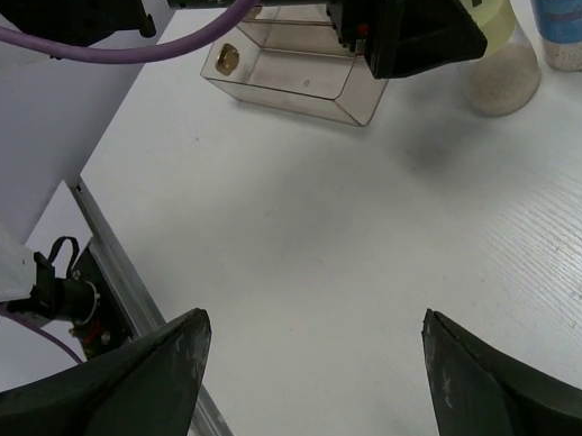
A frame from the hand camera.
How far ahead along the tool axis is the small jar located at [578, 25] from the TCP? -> 25.8 cm
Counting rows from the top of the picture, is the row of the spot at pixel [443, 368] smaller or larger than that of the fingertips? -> larger
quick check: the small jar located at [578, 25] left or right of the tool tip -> right
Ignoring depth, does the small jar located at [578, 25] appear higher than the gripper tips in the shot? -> yes
